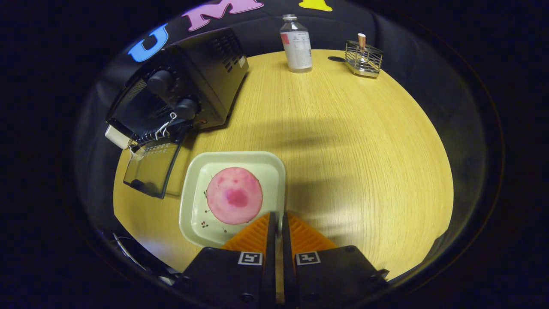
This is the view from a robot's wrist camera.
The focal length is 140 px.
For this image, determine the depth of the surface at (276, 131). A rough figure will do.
8 inches
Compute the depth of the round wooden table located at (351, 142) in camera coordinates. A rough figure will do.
7 inches
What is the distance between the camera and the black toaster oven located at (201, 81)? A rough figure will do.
5 inches
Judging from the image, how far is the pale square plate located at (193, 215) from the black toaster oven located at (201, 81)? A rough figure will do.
9 inches
